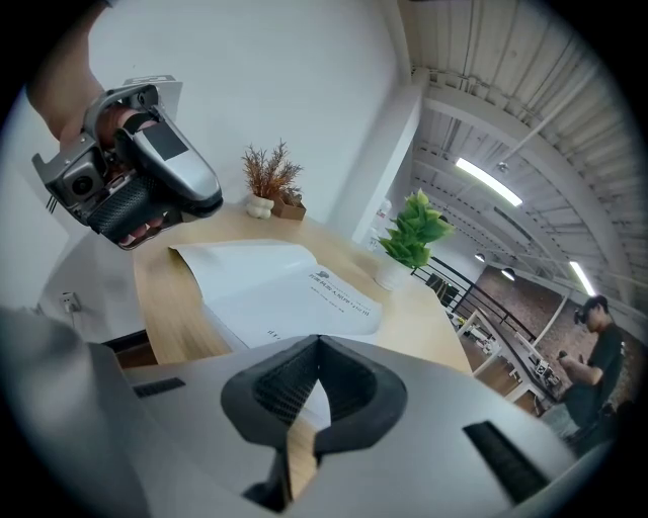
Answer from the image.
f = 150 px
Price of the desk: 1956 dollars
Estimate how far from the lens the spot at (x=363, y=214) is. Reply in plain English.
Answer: Depth: 1.44 m.
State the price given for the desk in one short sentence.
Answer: The desk costs 1956 dollars.
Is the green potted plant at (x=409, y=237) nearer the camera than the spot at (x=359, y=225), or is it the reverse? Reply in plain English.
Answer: It's the green potted plant at (x=409, y=237).
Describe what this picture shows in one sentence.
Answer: A fisheye view over a gripper shows a wooden table with an open printed document and two potted plants, a hand holding another gripper device at the upper left, and a person in a cap in the room at the right.
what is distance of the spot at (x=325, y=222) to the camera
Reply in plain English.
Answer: Estimated at 1.45 m.
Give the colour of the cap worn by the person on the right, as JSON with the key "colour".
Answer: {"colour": "black"}
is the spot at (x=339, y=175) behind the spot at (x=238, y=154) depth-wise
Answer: yes
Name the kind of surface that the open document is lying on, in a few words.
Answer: A light wooden tabletop
